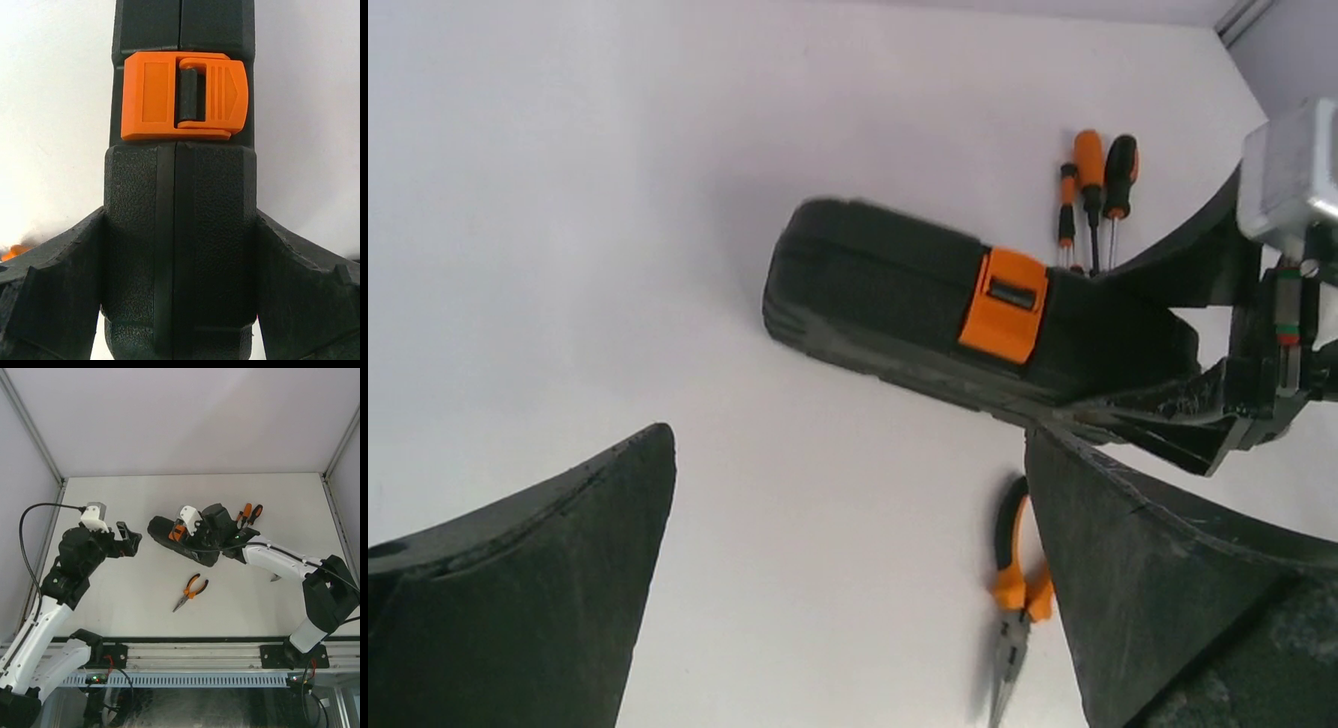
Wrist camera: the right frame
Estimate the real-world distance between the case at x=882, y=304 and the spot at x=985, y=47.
46.4 centimetres
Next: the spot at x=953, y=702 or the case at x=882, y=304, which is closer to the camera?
The case at x=882, y=304
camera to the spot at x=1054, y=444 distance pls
12.7 centimetres
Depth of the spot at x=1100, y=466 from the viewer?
11.1 centimetres
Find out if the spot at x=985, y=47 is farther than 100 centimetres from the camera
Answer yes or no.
No
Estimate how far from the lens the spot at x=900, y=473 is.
41.2 centimetres
